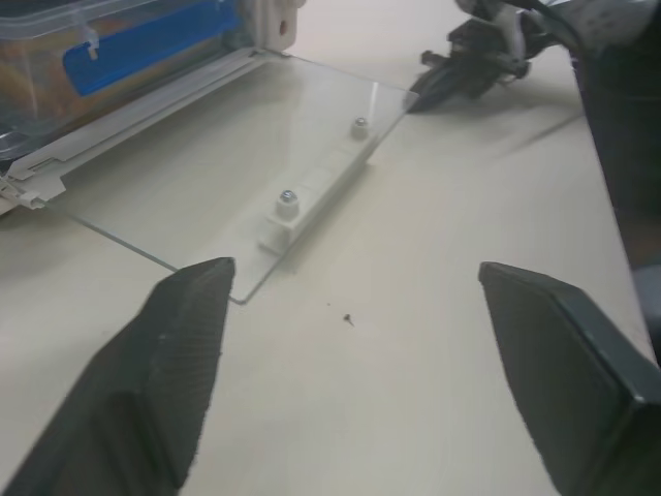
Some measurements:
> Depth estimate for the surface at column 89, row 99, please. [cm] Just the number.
24.8
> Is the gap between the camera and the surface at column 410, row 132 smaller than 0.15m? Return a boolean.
false
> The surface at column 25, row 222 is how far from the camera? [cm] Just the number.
22.7
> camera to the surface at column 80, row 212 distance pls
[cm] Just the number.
23.5
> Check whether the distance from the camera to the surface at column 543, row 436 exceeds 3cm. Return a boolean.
true
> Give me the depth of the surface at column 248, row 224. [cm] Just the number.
24.0
